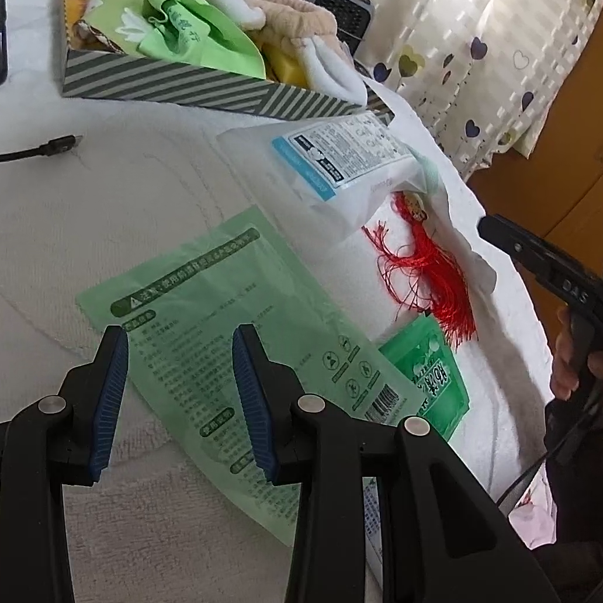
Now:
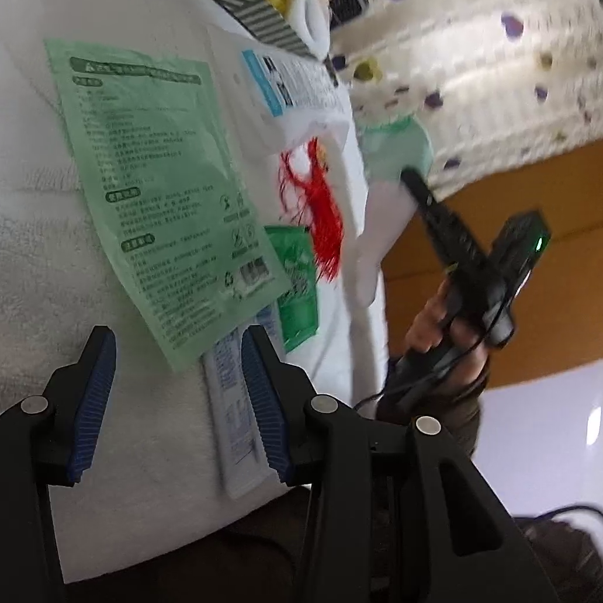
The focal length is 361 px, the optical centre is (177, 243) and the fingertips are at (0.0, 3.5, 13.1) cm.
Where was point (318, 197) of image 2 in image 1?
[429, 261]
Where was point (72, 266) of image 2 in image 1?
[188, 508]
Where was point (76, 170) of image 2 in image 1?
[161, 424]
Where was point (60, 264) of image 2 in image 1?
[177, 513]
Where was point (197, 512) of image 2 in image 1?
out of view
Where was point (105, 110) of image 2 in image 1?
[168, 343]
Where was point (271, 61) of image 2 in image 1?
[305, 138]
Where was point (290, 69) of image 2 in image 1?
[329, 137]
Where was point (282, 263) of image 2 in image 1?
[410, 376]
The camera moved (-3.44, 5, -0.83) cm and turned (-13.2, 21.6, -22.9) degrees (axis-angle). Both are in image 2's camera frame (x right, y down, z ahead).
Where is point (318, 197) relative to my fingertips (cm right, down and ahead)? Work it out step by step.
Match in image 1: (429, 261)
Lens distortion: too large to triangulate
Depth by eye ≈ 29.1 cm
Right of the camera ≈ 12.2 cm
Down from the camera ≈ -3.9 cm
Offset = (right, down, depth) - fingertips = (12.2, -3.9, 29.1) - (0.0, 3.5, 13.1) = (12.2, -7.4, 16.0) cm
If I closed now, would that point be between the fingertips? no
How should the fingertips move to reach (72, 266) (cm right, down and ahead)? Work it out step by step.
Match in image 1: (188, 508)
Lens distortion: too large to triangulate
Depth by eye ≈ 11.9 cm
Right of the camera = (x - centre x) · depth / focal length = (72 - 177) · 11.9 / 361 = -3.5 cm
Down from the camera = (y - centre y) · depth / focal length = (266 - 243) · 11.9 / 361 = 0.8 cm
Offset = (right, down, depth) - fingertips = (-3.5, 0.8, 11.9) - (0.0, 3.5, 13.1) = (-3.5, -2.7, -1.2) cm
If I closed now, would that point be between the fingertips? no
